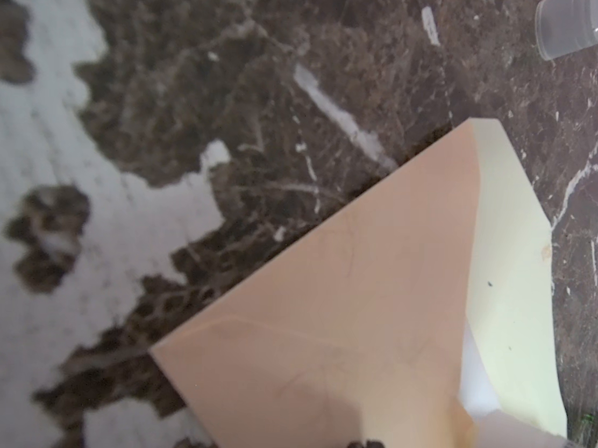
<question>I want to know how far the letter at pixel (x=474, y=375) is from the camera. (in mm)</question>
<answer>~126 mm</answer>
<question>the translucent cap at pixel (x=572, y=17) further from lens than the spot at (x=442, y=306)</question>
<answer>yes</answer>
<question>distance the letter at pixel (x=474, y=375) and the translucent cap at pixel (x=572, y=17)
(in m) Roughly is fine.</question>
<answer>~0.16 m</answer>
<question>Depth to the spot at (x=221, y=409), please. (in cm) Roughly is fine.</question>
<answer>~7 cm</answer>
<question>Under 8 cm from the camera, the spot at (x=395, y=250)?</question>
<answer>no</answer>
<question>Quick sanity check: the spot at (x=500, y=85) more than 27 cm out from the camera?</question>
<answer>no</answer>
